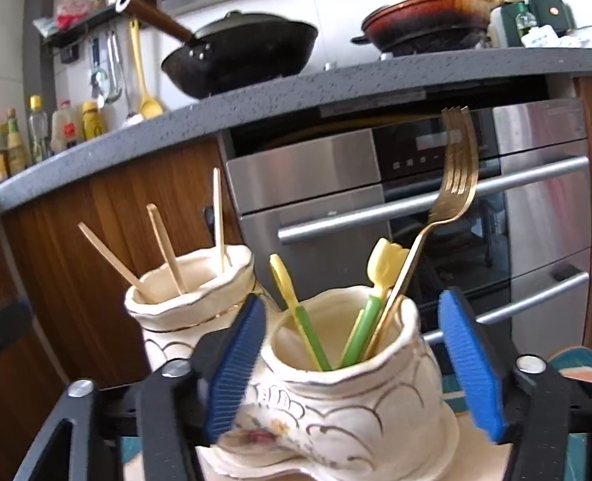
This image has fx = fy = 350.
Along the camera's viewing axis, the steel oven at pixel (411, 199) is 0.427 metres out.
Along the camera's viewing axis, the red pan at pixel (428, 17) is 0.556 metres out.
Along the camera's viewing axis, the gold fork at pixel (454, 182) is 0.163 metres out.
